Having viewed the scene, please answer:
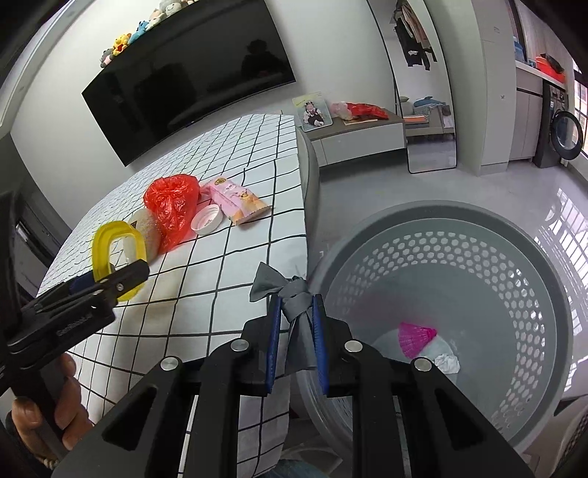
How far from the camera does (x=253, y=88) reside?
1.09 m

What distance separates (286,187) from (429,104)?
56.89 inches

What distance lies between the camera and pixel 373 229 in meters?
0.21

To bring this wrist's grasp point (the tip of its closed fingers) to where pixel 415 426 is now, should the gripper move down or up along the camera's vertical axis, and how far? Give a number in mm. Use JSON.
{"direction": "down", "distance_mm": 19}

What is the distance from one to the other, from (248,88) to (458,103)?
1.37 m

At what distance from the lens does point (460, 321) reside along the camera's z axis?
0.881 feet

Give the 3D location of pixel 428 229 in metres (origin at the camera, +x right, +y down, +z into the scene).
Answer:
(0.150, -0.024, 0.222)

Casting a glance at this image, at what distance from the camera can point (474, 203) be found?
1008mm

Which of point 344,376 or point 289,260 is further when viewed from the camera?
point 289,260

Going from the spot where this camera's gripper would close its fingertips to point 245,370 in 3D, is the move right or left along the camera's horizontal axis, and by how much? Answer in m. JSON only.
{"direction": "left", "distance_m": 0.018}

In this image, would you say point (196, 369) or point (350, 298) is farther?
point (350, 298)

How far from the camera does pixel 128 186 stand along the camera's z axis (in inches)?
24.37

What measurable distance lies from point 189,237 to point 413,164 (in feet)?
4.94

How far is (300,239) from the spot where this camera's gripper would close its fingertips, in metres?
0.07

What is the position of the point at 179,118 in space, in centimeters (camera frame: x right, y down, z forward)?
(-76.4, -87.0, 115.8)

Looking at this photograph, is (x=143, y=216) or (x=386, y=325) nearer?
(x=143, y=216)

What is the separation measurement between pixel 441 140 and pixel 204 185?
5.144 ft

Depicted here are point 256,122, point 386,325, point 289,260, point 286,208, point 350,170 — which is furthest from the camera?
point 350,170

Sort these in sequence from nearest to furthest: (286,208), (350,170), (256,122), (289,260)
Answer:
(289,260) < (286,208) < (256,122) < (350,170)

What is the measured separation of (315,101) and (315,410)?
4.911ft

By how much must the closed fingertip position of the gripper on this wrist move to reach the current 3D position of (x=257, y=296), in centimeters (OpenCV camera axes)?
(-2.5, -0.7, 1.0)

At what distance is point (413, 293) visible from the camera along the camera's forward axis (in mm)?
292

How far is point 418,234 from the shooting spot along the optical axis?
0.753ft

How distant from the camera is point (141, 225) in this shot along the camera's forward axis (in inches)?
8.82

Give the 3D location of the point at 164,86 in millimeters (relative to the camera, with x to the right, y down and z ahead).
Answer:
(-827, -1036, 965)

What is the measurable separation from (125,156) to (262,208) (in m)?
1.78

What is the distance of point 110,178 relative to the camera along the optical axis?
4.654ft
